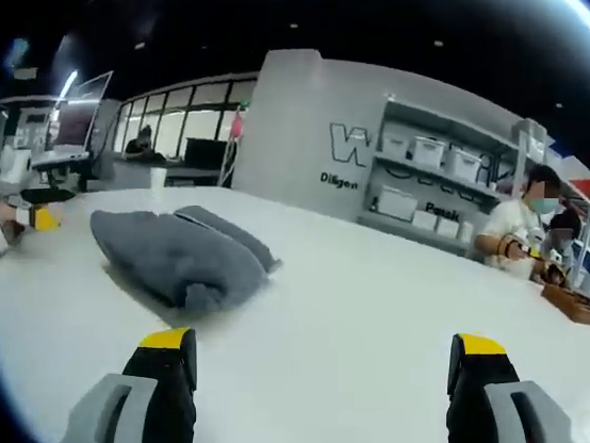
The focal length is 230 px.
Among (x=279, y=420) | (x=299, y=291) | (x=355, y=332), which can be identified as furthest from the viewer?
(x=299, y=291)

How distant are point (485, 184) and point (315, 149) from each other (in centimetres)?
218.7

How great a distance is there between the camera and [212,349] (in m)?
0.165

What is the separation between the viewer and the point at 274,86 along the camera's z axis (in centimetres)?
266.7

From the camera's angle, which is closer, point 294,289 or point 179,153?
point 294,289

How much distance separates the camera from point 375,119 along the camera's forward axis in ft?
7.853

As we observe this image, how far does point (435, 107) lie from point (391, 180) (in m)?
1.138

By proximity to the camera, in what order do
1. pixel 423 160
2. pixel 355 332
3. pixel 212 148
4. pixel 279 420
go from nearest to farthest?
pixel 279 420, pixel 355 332, pixel 423 160, pixel 212 148

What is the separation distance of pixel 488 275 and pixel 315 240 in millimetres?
680

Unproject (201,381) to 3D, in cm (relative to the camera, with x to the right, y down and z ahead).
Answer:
(-7.4, 11.8, 12.8)

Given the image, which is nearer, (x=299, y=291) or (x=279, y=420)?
(x=279, y=420)

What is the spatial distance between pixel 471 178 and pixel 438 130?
81.2 cm

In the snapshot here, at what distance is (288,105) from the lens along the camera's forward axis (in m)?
2.677

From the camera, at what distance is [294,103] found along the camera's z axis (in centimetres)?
265.0

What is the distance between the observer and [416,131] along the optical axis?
2195mm

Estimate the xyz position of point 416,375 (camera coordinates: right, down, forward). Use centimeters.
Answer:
(11.9, 15.4, 16.2)

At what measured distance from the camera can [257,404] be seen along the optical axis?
0.121 m

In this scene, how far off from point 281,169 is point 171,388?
2894 mm

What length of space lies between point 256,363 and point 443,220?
234.3cm

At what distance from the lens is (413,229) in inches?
75.24

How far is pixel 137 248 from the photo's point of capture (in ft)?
0.669

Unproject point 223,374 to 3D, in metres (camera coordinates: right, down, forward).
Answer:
(-0.060, 0.118, 0.142)

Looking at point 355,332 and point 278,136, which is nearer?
point 355,332
